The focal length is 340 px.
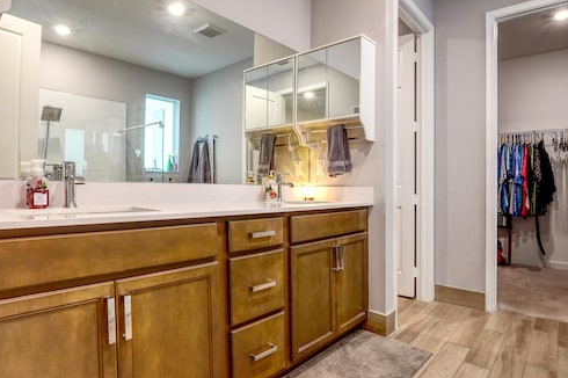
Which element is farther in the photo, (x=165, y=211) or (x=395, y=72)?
(x=395, y=72)

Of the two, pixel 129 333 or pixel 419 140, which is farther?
pixel 419 140

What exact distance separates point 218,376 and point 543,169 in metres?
4.34

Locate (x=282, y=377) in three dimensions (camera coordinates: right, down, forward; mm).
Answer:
(-2, 967, 1757)

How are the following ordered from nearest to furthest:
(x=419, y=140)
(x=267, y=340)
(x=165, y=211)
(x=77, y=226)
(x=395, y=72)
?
(x=77, y=226) → (x=165, y=211) → (x=267, y=340) → (x=395, y=72) → (x=419, y=140)

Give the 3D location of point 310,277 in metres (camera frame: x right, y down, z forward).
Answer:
(0.14, 0.47, 1.78)

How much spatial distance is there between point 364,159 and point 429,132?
92cm

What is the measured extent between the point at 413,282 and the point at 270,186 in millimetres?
1612

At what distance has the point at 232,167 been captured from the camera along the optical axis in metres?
2.15

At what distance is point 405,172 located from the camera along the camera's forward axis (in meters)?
2.95

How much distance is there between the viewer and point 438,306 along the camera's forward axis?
274cm

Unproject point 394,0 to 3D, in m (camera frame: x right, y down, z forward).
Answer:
(0.79, -1.33, 2.28)

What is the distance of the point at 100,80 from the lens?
63.8 inches

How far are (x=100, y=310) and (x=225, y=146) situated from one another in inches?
47.5

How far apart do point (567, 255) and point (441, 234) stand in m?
2.37

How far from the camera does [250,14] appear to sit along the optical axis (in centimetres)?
220

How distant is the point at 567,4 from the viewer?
228cm

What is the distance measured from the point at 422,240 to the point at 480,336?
2.83ft

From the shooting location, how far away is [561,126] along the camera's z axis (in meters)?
3.87

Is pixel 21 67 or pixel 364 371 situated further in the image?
pixel 364 371

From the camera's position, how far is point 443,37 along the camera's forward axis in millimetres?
2834

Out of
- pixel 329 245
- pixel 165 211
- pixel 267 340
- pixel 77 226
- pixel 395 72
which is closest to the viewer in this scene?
pixel 77 226

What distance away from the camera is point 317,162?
2556 millimetres
